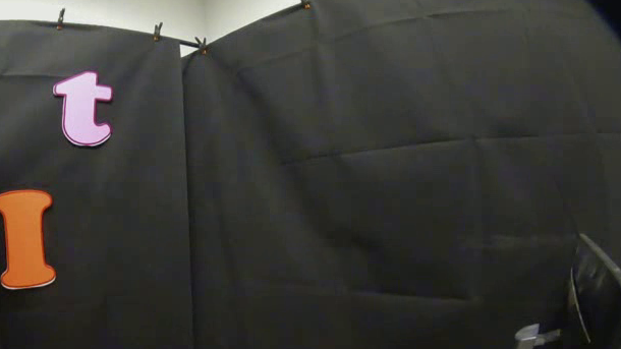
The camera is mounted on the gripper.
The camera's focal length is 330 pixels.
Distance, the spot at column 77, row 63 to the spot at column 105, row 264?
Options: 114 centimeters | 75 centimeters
75 centimeters
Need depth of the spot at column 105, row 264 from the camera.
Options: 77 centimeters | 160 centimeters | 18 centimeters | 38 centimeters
77 centimeters
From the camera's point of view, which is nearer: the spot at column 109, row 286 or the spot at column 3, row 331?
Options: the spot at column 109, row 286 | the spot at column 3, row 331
the spot at column 3, row 331
